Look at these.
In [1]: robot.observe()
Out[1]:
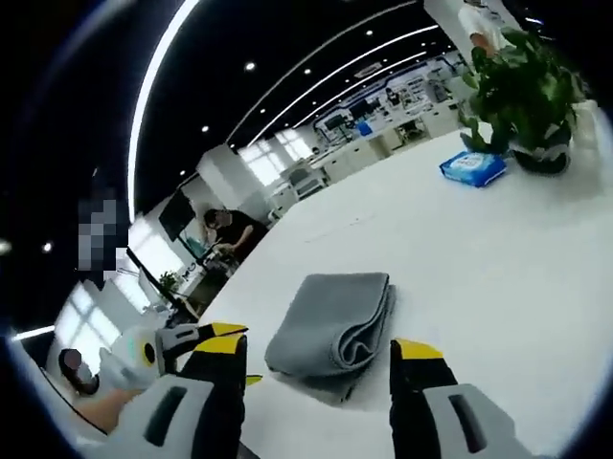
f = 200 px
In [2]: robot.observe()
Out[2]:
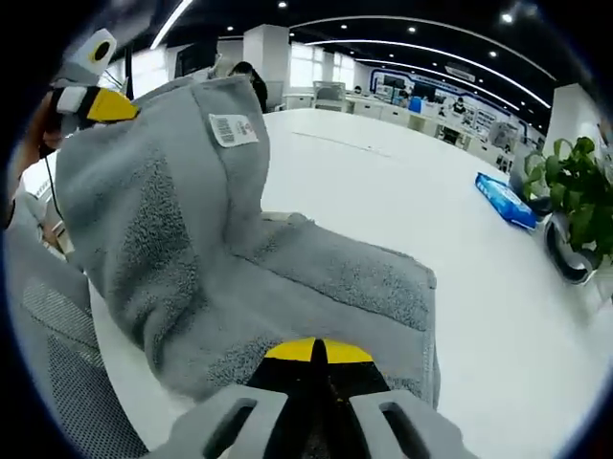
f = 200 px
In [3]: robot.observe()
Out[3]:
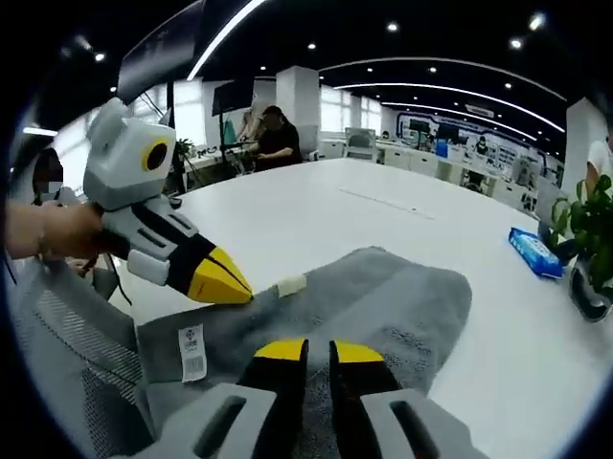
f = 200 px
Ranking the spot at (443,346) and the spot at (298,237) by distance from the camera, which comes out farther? the spot at (298,237)
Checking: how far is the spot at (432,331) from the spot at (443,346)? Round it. 2 cm
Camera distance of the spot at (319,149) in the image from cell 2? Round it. 41 cm
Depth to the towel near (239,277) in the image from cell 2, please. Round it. 14 cm
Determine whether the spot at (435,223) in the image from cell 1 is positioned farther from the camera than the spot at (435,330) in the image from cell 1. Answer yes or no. yes
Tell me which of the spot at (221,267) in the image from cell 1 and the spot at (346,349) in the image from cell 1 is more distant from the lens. the spot at (221,267) in the image from cell 1
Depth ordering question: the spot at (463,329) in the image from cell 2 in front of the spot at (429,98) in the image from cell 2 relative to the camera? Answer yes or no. yes
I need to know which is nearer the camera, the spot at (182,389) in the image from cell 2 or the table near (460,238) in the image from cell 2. the spot at (182,389) in the image from cell 2
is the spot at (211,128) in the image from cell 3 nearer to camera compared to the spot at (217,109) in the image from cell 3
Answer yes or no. no
